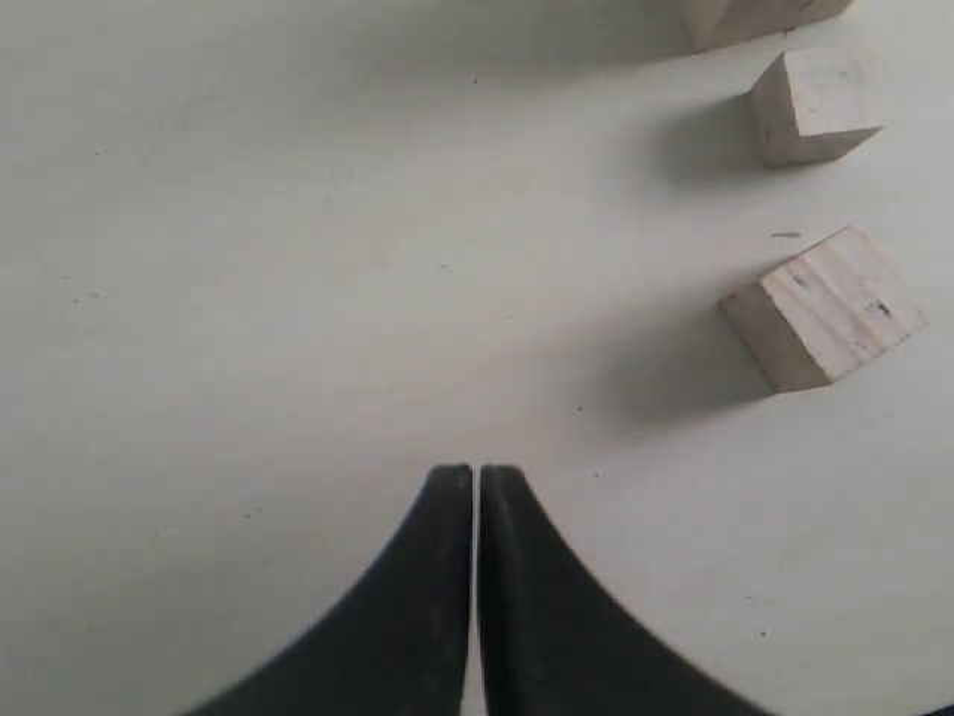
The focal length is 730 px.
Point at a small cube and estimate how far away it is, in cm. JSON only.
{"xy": [832, 309], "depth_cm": 29.5}
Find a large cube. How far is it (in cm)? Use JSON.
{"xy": [720, 23], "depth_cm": 34.0}
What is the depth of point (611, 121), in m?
0.359
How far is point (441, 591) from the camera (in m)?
0.080
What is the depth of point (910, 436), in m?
0.336
